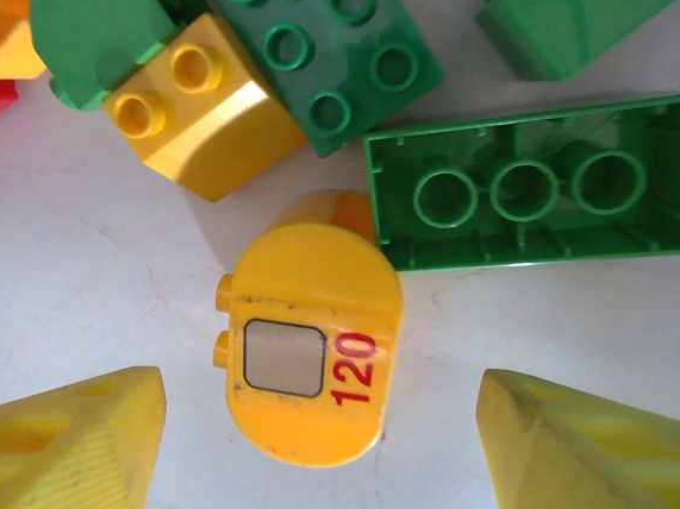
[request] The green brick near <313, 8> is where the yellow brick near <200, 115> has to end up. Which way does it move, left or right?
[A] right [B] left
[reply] A
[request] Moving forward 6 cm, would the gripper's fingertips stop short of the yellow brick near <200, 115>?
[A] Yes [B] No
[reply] B
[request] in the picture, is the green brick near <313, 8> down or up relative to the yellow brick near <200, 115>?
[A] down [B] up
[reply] B
